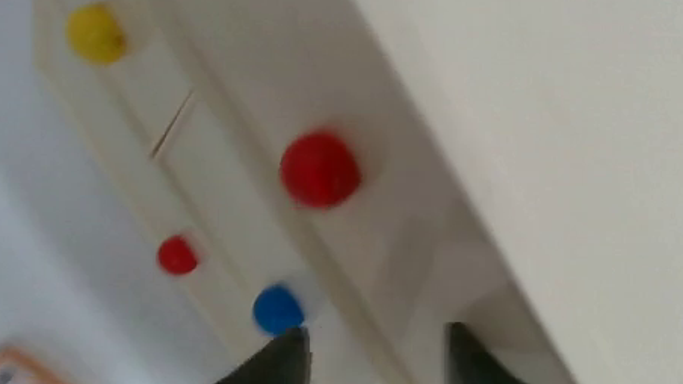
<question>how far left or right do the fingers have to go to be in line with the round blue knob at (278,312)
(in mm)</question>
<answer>left by 37 millimetres</answer>
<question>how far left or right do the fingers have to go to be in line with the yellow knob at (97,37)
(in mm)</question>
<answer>left by 90 millimetres</answer>
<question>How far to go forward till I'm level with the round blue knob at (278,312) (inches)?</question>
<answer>1.6 inches</answer>
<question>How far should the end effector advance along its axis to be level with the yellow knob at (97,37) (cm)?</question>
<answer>9.5 centimetres</answer>
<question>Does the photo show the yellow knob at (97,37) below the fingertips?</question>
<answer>no</answer>
